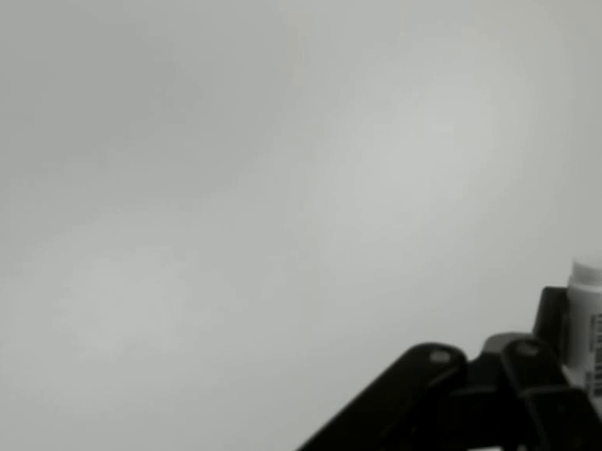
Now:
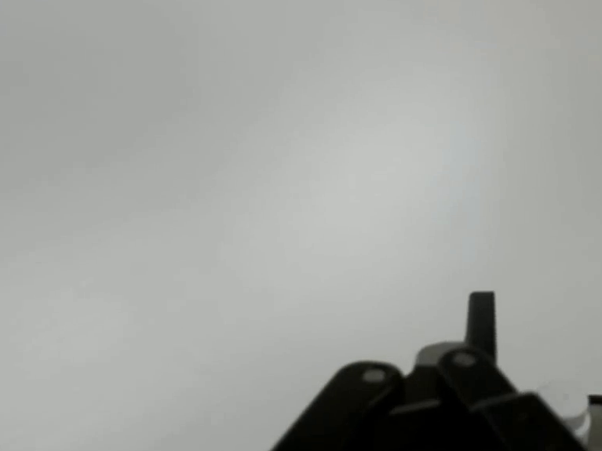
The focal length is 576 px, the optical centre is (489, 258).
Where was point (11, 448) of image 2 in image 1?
out of view
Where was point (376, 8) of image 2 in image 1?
[380, 64]
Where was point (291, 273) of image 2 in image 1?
[270, 337]
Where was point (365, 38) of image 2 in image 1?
[365, 97]
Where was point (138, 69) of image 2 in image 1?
[145, 149]
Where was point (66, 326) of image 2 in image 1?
[65, 395]
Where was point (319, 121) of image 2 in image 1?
[311, 187]
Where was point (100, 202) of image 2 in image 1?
[102, 280]
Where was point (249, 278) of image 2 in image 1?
[230, 343]
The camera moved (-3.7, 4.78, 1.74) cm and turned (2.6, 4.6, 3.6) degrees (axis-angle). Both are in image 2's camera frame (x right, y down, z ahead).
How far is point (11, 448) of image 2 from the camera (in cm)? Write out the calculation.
Same point in image 1: out of view, so can't triangulate
Depth ≈ 15.7 cm
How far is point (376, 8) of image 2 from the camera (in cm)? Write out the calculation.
Same point in image 1: (380, 64)
Lens distortion: small
Corrected for the turn = (380, 64) rotated by (-2.6, -4.6, -3.6) degrees = (322, 98)
Disparity in y = 98 - 8 = 90 px
Pixels from centre = 98 - 258 = -160 px
Depth = (focal length × move down - pixels from centre × move ahead) / disparity = (576 × 4.78 - (-160) × 1.74) / 90 = (2753.28 - (-278.4)) / 90 = 3031.68 / 90 = 33.7 cm
